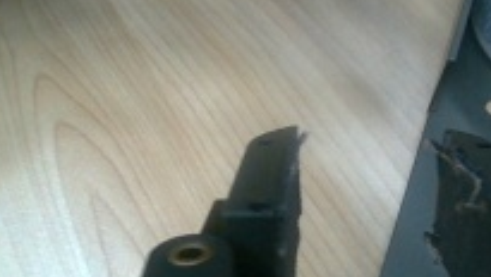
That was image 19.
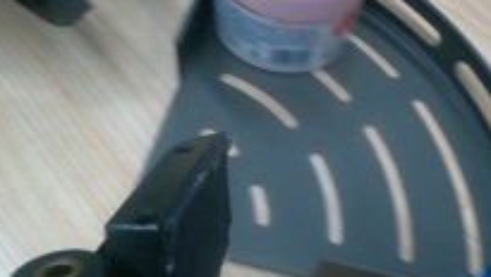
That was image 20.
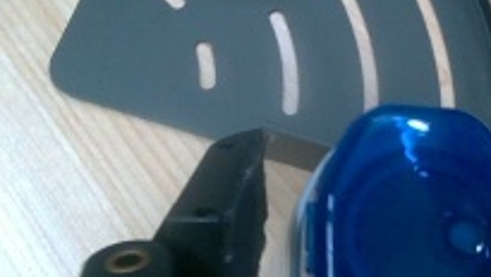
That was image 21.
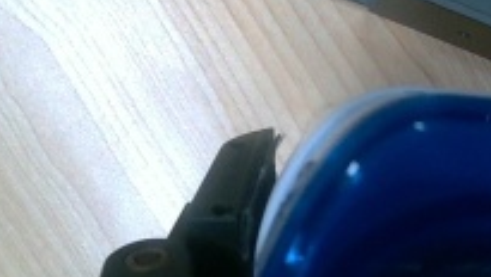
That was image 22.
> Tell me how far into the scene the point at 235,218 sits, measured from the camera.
8.1 cm
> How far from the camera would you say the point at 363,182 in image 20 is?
29.7 cm
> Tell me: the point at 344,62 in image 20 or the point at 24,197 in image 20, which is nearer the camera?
the point at 24,197 in image 20
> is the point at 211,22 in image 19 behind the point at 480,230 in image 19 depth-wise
yep
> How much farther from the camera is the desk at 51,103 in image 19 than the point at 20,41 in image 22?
3.3 cm
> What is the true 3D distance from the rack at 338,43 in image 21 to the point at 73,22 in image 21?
12.8 cm
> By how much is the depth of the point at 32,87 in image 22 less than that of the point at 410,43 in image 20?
13.9 cm
